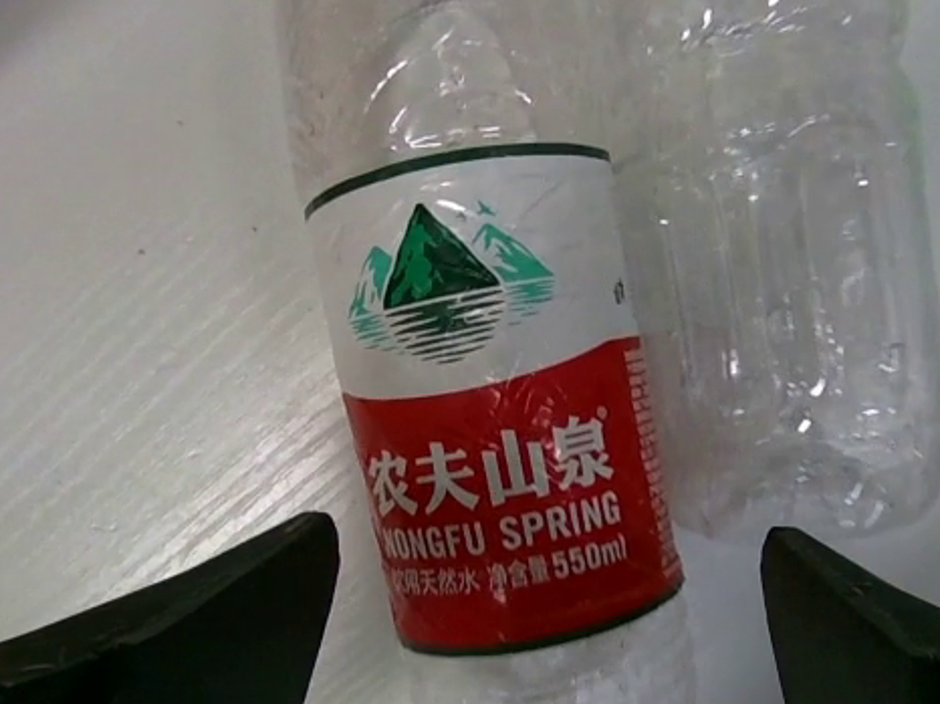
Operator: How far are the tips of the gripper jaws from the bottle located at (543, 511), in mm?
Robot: 12 mm.
